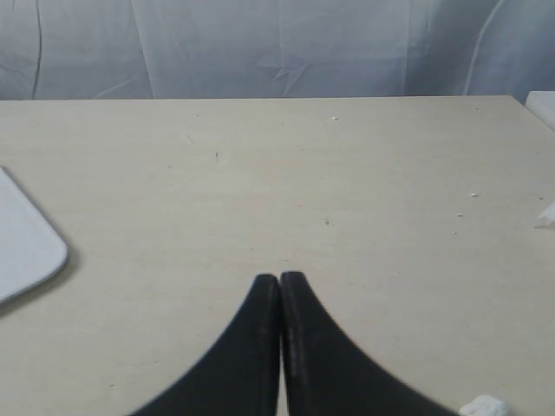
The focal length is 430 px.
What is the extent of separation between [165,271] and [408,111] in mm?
413

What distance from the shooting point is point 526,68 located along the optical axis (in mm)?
701

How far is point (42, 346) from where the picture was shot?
12.06 inches

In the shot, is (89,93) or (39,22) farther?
(89,93)

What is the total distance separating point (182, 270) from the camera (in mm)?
363

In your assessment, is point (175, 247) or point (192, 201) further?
point (192, 201)

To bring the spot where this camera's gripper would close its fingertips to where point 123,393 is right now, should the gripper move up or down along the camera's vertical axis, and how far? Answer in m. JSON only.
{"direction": "down", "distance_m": 0.097}

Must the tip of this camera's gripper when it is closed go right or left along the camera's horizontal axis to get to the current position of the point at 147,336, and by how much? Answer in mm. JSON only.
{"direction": "left", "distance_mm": 94}

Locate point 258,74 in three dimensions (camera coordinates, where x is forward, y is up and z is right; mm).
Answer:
(725, 198, -29)

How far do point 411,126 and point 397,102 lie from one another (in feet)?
0.256

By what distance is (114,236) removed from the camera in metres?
0.400

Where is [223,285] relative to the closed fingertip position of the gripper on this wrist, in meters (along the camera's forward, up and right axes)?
(0.229, -0.044, -0.045)

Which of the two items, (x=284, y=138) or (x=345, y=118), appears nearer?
(x=284, y=138)

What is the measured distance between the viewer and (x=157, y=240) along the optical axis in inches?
15.51

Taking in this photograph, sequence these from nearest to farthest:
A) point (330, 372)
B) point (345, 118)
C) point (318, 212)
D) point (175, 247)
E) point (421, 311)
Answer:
point (330, 372) → point (421, 311) → point (175, 247) → point (318, 212) → point (345, 118)

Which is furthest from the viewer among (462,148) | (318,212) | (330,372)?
(462,148)

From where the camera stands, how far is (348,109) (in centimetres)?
61.3

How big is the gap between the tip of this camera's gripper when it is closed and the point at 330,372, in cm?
5.1

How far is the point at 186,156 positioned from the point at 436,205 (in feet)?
0.945

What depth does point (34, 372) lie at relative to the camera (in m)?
0.290

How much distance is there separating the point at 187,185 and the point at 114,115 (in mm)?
219

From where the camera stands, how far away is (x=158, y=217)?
1.380 feet

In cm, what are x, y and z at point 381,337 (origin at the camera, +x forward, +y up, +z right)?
(30.8, -10.5, 7.6)

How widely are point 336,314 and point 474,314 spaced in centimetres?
10.3

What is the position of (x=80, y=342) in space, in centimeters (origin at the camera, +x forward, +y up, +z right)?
(30.8, -10.9, -14.0)

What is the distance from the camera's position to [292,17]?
0.672 meters

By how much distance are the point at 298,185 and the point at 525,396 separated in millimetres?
269
